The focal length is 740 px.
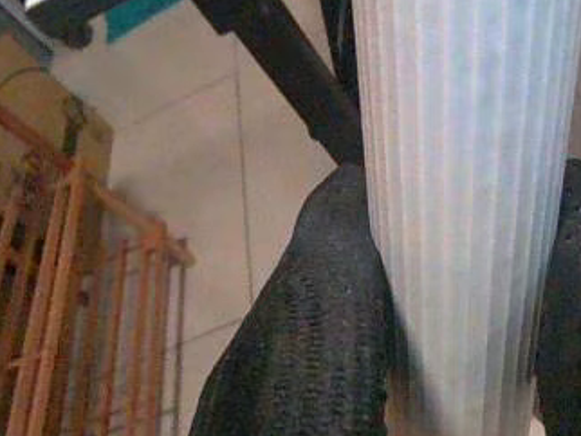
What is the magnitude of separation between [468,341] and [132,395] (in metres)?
1.078

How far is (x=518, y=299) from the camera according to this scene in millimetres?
73

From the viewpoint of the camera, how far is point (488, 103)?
2.38 inches

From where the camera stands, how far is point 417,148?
6.5 centimetres

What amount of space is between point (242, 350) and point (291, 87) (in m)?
0.356

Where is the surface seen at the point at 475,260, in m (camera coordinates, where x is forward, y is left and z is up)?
(0.069, -0.018, -0.004)

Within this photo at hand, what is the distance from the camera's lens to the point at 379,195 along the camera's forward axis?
72mm

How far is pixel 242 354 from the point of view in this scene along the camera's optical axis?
66 mm

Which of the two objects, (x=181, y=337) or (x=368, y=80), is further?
(x=181, y=337)

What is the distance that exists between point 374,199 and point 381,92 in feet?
0.043

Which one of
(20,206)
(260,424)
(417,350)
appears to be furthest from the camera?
(20,206)

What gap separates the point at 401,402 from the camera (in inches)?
3.49

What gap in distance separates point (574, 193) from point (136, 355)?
1111 millimetres

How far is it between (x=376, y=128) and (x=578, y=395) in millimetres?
31

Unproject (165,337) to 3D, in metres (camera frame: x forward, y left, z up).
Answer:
(1.164, 0.189, -0.180)

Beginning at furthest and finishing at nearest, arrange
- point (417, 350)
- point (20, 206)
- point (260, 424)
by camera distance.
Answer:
point (20, 206) → point (417, 350) → point (260, 424)

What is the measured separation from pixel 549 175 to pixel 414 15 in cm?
2.1

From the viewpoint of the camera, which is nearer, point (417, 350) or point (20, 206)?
point (417, 350)

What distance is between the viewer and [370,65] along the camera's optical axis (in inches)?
2.57

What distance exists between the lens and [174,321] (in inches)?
46.53

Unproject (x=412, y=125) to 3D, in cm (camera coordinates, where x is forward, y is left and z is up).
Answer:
(6.4, -1.1, 0.8)

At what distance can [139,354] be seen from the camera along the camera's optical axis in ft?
3.734

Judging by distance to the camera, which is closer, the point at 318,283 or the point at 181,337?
the point at 318,283
